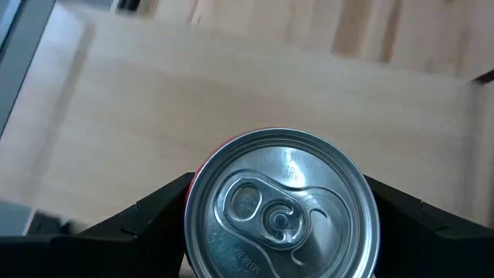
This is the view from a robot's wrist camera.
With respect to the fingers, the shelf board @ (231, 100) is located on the left.
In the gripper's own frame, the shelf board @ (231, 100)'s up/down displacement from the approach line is 0.014 meters up.
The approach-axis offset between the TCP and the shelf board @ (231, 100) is 0.122 meters.
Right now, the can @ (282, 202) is 0.032 meters from the gripper tips.
